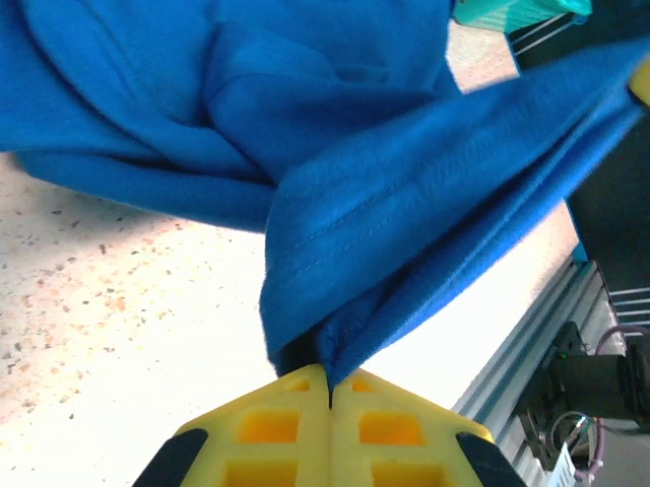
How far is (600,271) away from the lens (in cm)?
65.2

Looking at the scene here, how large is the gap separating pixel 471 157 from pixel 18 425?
0.562ft

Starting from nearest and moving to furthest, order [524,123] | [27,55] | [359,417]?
[359,417], [524,123], [27,55]

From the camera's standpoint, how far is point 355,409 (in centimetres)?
7.0

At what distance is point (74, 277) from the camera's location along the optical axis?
0.510 feet

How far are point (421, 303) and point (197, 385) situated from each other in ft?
0.41

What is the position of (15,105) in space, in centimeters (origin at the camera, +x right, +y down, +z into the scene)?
(-10.8, -4.8, 13.7)

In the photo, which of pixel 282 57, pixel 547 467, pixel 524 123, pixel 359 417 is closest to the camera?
pixel 359 417

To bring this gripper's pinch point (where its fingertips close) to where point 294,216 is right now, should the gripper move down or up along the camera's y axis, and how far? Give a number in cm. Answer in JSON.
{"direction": "up", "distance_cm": 4.1}

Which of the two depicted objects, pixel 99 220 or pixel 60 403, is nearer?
pixel 60 403

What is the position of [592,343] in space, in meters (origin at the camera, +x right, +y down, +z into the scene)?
(0.373, 0.140, 0.545)

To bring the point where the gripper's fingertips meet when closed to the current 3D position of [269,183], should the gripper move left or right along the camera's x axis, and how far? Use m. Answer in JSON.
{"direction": "left", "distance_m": 0.025}

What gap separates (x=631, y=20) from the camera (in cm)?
54.7

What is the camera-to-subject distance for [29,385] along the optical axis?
13.9cm

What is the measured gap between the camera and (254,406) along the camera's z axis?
0.233 ft

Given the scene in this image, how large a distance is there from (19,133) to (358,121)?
0.403 feet

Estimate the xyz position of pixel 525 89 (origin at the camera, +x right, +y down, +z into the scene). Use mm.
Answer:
(59, -45, 115)

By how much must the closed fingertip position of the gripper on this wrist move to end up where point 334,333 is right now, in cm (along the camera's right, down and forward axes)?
(0.1, -1.3, 0.2)

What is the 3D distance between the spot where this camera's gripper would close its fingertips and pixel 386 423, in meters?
0.02

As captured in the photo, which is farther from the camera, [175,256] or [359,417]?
[175,256]

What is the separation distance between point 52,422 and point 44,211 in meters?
0.08

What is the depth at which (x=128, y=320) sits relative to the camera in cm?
16.5

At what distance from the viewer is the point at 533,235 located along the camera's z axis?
49.2 centimetres

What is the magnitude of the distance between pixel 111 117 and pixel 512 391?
1.264 feet

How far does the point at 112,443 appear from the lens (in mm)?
151

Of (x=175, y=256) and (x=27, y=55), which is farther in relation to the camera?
(x=175, y=256)

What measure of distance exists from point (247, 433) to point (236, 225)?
0.337ft
